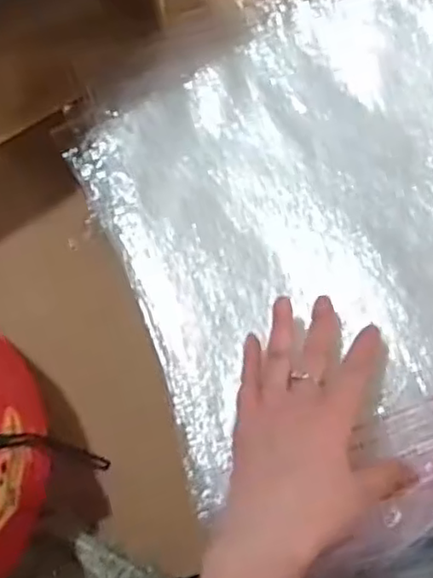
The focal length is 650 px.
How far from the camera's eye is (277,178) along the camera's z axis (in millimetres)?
525

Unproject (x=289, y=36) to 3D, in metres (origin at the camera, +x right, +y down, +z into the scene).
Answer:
(0.066, -0.221, 0.559)

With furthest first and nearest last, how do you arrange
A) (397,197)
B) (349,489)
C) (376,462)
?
(397,197), (376,462), (349,489)

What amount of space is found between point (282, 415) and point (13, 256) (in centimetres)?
27.9

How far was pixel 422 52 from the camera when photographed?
53.6 centimetres

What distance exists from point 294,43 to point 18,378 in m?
0.353

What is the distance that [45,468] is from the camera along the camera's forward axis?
477mm

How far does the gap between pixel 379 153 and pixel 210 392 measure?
0.778 feet

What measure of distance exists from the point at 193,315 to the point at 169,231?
2.80 inches

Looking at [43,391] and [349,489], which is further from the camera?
[43,391]

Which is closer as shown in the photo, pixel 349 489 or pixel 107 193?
pixel 349 489

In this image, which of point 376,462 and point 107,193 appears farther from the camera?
point 107,193

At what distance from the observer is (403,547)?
0.437 metres

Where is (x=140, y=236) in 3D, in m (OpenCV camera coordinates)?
(-0.055, -0.041, 0.510)

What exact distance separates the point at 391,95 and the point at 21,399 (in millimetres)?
374

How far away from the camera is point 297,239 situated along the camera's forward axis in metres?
0.505

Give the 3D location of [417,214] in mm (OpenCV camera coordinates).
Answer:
(161, -59, 496)

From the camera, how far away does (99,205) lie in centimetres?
52.7

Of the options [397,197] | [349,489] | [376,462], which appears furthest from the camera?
[397,197]

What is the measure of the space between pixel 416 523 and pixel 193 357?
19.4 centimetres

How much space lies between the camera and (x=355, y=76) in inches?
21.37

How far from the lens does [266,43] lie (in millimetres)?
560

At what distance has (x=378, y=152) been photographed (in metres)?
0.521
